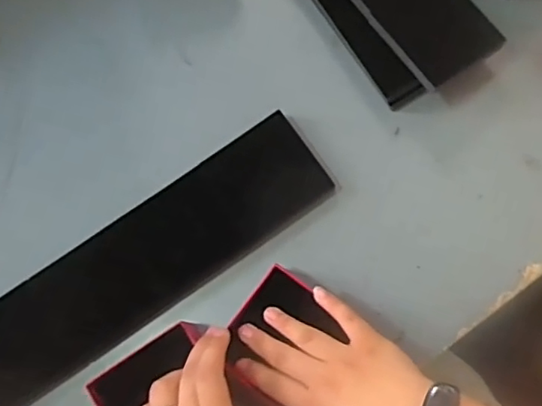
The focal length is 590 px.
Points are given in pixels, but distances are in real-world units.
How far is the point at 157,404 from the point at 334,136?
26.0 cm

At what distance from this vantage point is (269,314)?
466mm

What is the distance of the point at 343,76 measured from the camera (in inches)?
20.90

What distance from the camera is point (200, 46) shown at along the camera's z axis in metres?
0.574

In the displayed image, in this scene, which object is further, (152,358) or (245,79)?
(245,79)

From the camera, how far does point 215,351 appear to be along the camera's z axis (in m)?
0.425

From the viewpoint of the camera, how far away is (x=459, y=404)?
1.202 feet

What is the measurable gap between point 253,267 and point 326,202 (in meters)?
0.083

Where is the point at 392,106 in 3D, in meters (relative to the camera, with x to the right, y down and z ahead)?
(0.108, -0.085, 0.515)

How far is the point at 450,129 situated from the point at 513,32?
0.113 metres

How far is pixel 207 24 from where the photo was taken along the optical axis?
0.578 metres

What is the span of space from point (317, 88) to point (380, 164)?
0.295 feet

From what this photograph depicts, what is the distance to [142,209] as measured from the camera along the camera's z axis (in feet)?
1.696

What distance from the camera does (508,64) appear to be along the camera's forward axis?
520 mm

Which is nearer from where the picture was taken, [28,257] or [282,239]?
[282,239]

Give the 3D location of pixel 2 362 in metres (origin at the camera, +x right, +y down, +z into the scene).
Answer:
(-0.215, 0.130, 0.507)

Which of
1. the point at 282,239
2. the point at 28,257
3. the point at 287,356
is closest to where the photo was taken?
the point at 287,356

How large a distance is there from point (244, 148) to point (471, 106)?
0.204 metres

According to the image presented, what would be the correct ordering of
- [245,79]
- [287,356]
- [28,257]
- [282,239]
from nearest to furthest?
[287,356], [282,239], [245,79], [28,257]

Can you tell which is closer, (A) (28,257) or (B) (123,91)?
(B) (123,91)

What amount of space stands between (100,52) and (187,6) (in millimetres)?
99

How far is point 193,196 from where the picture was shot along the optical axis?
1.701ft

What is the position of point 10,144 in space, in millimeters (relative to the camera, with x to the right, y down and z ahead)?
(-252, -56, 620)
